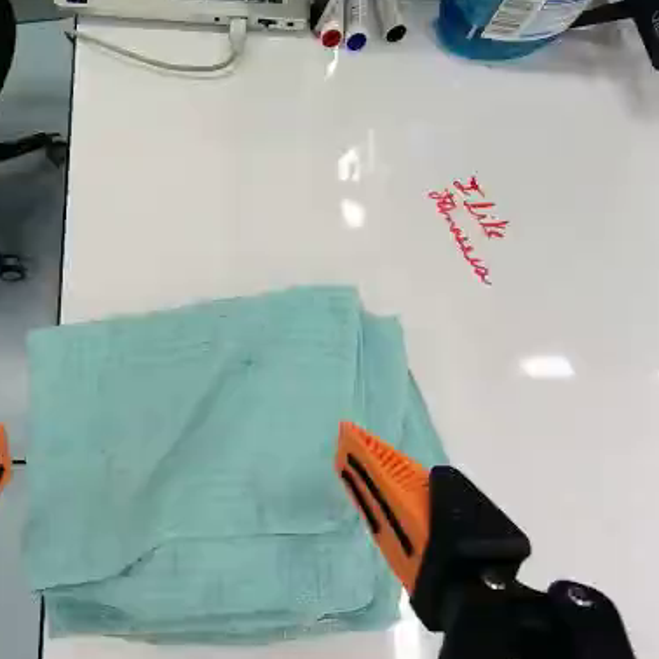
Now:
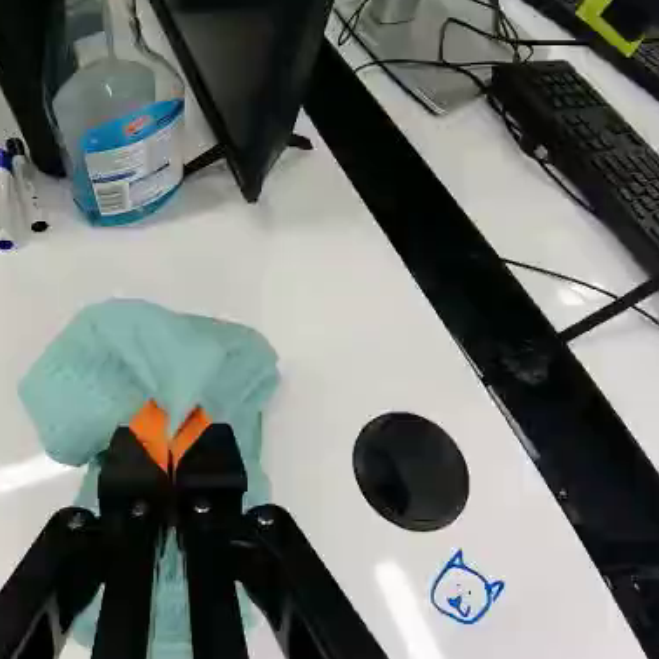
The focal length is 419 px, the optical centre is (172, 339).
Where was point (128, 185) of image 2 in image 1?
[542, 4]
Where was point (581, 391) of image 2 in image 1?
out of view
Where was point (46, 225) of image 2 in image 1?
[403, 34]
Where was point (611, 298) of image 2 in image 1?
out of view
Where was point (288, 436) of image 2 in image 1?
[640, 326]
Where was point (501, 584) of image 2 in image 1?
out of view
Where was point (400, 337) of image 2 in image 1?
out of view
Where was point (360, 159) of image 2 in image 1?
out of view
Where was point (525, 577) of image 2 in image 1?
out of view
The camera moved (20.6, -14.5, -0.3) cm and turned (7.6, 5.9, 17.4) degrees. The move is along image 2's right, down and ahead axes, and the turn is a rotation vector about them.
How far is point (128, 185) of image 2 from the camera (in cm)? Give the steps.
Same point in image 1: (542, 4)
Lens distortion: too large to triangulate
Depth ≈ 37.1 cm
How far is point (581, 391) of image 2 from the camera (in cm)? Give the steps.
Same point in image 1: out of view, so can't triangulate
Depth ≈ 35.9 cm
